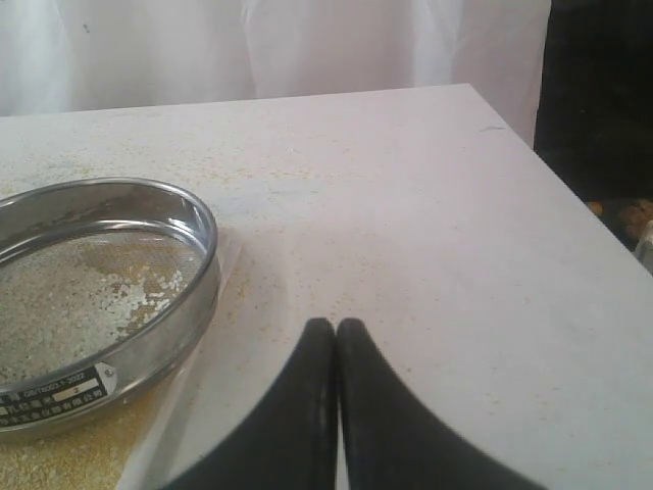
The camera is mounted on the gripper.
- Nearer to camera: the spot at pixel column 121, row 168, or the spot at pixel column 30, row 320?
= spot at pixel column 30, row 320
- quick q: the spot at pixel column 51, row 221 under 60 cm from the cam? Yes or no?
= yes
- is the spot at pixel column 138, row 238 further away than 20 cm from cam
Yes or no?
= yes
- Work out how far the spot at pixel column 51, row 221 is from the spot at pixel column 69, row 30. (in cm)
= 39.2
